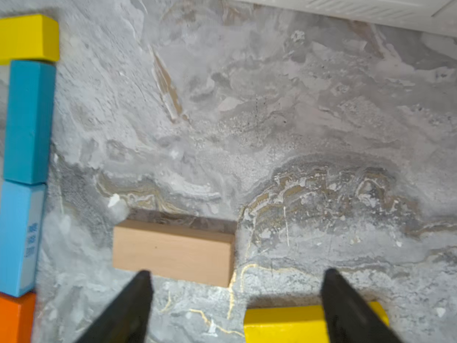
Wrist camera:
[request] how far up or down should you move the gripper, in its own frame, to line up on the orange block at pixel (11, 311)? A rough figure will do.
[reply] 0.12 m down
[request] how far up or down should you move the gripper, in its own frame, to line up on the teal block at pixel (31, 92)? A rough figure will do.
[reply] 0.03 m up
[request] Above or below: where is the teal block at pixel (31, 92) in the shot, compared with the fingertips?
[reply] above
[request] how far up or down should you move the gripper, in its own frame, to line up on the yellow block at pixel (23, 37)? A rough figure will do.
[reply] 0.07 m up
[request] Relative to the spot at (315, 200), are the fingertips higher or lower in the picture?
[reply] lower
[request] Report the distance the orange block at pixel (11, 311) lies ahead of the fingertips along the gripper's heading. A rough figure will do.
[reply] 0.06 m
